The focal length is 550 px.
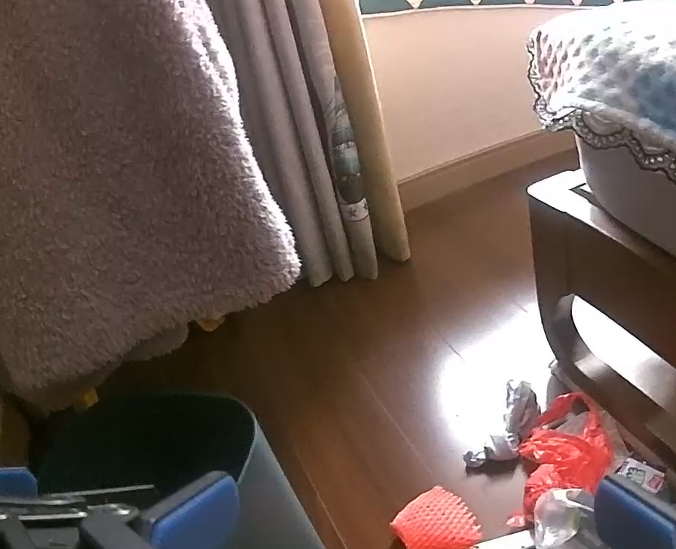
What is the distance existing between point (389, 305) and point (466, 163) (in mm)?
439

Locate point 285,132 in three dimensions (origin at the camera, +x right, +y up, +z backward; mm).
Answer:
(-91, 236, -916)

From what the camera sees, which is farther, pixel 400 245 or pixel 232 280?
pixel 400 245

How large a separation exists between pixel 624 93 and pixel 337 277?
733 millimetres

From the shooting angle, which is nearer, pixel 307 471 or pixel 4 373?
pixel 4 373

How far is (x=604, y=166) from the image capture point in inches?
19.52

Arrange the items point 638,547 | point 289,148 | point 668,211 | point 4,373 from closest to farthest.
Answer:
point 638,547
point 668,211
point 4,373
point 289,148

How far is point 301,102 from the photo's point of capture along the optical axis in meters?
0.895

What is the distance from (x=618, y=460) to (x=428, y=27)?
87.7 cm

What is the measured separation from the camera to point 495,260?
991 millimetres

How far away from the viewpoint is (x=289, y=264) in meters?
0.458

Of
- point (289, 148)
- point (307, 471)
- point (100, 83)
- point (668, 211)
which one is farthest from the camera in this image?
point (289, 148)

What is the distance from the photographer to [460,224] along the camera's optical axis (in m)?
1.121

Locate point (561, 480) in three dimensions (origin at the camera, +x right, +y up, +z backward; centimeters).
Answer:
(23.6, -21.9, -53.6)

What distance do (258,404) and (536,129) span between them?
34.91 inches

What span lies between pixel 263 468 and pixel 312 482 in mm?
325

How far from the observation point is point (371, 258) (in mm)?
1038

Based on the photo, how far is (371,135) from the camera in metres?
0.946

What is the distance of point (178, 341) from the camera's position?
0.468 meters

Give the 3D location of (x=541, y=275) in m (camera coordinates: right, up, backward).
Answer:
(0.254, 0.002, -0.674)

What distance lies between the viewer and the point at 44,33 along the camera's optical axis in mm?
310

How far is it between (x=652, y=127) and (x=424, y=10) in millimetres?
753

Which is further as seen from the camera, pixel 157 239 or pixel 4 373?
pixel 4 373
